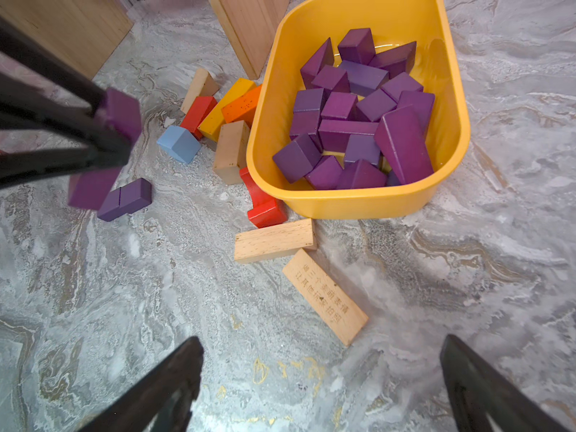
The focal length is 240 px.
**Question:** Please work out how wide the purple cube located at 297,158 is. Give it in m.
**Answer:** Side to side, the width of the purple cube located at 297,158 is about 0.039 m.

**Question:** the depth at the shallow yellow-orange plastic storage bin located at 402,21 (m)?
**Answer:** The shallow yellow-orange plastic storage bin located at 402,21 lies at roughly 0.273 m from the camera.

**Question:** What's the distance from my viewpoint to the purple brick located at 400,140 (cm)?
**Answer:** The distance between the lens and the purple brick located at 400,140 is 19.1 cm.

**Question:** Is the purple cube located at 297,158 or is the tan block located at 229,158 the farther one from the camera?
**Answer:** When the purple cube located at 297,158 and the tan block located at 229,158 are compared by camera distance, the farther is the tan block.

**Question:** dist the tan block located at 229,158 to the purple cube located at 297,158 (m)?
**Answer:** From the tan block located at 229,158 to the purple cube located at 297,158 it is 0.081 m.

